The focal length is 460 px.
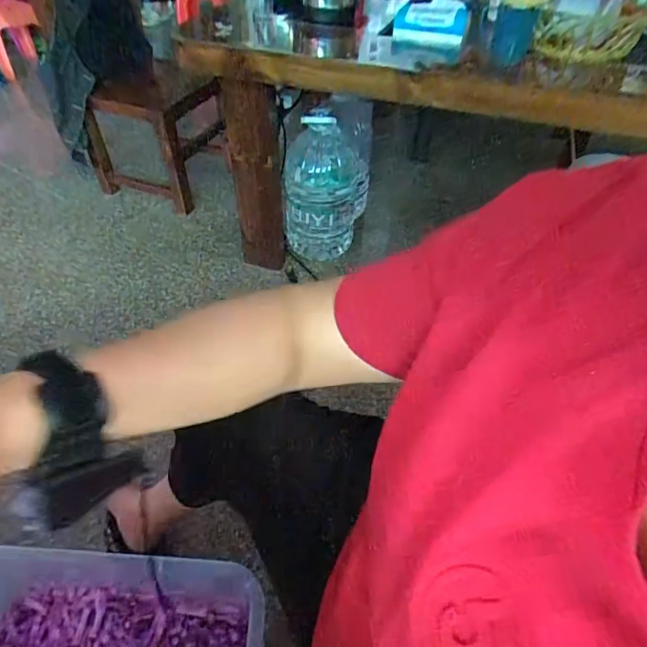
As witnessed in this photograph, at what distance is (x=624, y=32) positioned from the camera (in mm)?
944

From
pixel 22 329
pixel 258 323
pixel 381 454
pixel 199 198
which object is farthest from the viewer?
pixel 199 198

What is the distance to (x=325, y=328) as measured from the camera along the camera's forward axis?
1.209ft

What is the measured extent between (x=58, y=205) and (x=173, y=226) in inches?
21.17

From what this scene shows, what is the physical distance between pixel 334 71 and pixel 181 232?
96.6cm

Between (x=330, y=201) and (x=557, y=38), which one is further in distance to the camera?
(x=330, y=201)

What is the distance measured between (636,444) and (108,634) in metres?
0.773

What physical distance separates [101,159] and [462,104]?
55.16 inches

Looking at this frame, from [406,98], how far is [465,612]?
95.0 centimetres

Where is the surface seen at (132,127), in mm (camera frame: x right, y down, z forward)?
(-692, -708, 1623)

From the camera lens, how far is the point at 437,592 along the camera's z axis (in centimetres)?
22.0

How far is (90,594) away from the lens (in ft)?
2.332

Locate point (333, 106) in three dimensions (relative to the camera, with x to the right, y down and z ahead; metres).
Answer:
(0.027, -0.602, 1.258)

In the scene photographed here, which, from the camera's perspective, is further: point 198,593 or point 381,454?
point 198,593

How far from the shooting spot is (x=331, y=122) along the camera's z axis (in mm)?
1259

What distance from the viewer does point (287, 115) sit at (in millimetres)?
1277

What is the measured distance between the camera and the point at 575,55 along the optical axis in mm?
991

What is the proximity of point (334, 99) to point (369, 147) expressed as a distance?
324 mm

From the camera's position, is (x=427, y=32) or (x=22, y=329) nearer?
(x=427, y=32)

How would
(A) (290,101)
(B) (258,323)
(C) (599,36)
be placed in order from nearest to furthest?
(B) (258,323) → (C) (599,36) → (A) (290,101)

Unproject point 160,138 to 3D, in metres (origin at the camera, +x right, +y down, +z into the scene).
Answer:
(-0.581, -0.659, 1.606)

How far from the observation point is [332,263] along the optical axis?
5.250 ft

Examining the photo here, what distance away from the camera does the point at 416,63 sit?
0.923 metres
